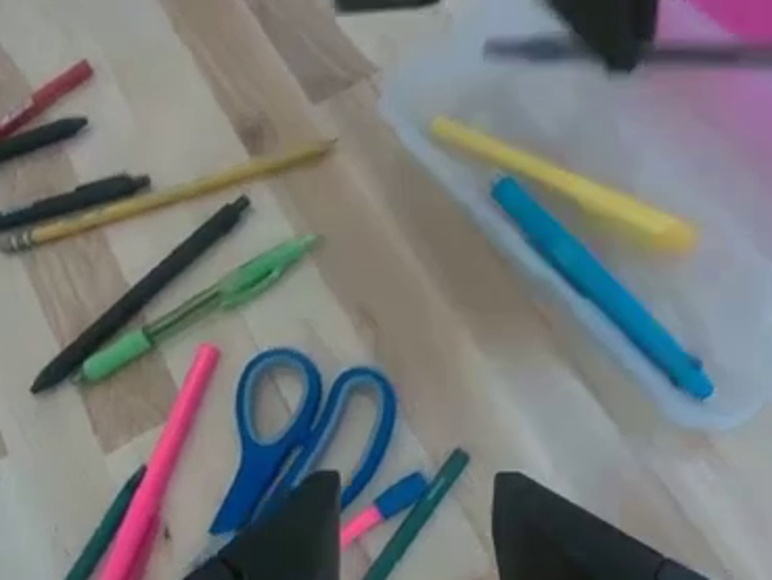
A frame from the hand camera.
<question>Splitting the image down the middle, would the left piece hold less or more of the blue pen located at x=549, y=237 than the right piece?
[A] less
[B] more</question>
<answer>A</answer>
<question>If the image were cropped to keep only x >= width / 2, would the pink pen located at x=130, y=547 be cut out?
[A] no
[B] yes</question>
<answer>B</answer>
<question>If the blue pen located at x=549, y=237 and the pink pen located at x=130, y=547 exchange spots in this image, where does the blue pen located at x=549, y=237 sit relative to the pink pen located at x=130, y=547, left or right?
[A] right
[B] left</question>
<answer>B</answer>
